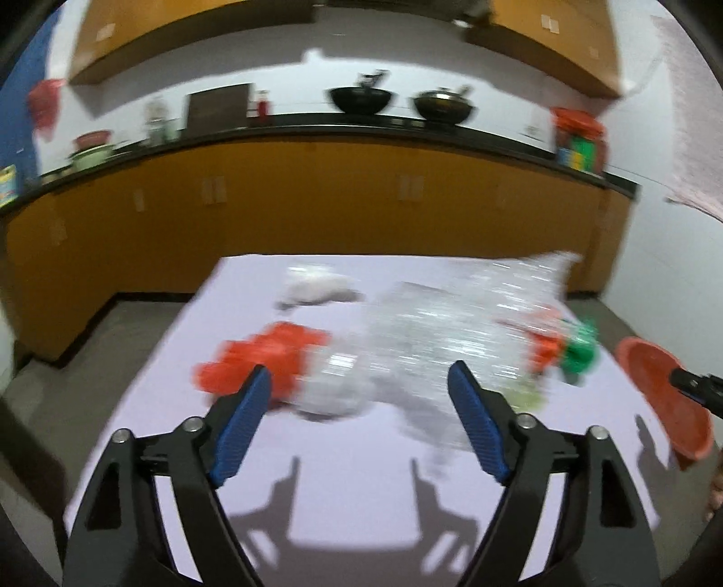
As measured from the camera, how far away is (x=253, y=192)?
0.961 metres

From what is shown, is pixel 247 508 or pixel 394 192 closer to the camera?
pixel 247 508

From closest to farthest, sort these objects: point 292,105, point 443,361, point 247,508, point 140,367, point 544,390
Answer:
point 247,508 < point 443,361 < point 544,390 < point 140,367 < point 292,105

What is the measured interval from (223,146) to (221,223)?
1.032 feet

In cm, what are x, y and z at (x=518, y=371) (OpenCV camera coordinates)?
(11.5, 5.7, 17.4)

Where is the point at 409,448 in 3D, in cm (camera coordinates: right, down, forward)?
(3.8, 12.3, 19.4)

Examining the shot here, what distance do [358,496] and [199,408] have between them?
15.5 cm

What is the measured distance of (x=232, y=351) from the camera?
198mm

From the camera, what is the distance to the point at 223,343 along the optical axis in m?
0.281

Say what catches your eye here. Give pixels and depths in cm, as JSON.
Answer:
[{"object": "dark counter", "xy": [362, 128], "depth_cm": 86.6}, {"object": "white table", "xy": [352, 487], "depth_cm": 16.3}, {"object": "green wrapper", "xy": [580, 352], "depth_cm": 24.1}, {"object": "red-orange wrapper", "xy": [265, 356], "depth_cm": 19.8}]

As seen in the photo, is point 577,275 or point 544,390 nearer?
point 544,390

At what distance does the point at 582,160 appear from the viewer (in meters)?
1.209

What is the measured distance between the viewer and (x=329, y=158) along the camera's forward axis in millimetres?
927

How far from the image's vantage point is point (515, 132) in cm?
135.7

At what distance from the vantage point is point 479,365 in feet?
0.606

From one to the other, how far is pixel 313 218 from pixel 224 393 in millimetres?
927

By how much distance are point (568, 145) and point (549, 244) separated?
2.806 ft

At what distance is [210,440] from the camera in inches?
2.55
